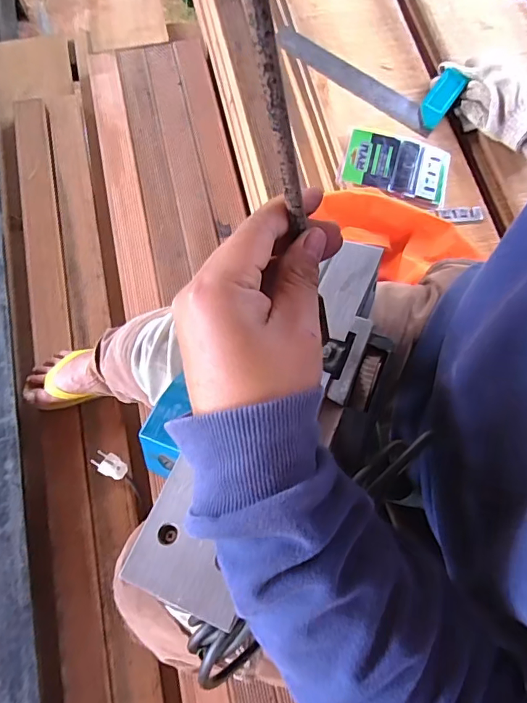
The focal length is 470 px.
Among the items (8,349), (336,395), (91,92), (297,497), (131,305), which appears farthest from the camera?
(91,92)

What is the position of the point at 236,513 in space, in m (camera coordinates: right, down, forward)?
(-0.012, 0.072, 0.209)

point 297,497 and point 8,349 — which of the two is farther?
point 8,349

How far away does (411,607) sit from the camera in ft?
0.773

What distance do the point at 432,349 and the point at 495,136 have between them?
1.549 ft

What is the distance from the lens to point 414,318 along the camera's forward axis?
1.383ft

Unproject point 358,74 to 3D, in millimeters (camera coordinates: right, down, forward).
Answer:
(150, -436, 753)

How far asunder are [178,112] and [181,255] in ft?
1.220

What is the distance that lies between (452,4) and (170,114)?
0.606 meters

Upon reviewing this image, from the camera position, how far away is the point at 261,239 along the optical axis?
224 mm

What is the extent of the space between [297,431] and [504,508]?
0.154 metres

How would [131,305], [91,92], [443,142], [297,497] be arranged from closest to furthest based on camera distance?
[297,497] → [443,142] → [131,305] → [91,92]

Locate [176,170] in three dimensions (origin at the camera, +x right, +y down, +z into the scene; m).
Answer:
(-0.189, -0.396, 1.049)

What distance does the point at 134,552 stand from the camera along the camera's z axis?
28.1 cm

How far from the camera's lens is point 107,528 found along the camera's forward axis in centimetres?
79.6

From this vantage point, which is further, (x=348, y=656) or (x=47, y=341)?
(x=47, y=341)

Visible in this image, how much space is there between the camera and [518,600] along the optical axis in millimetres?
229

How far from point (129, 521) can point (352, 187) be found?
0.651 m

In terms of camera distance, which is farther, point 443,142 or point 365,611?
point 443,142

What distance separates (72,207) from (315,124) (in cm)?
57.2

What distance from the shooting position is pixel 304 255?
9.35 inches

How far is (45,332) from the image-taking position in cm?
91.6

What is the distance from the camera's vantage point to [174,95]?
3.629 ft
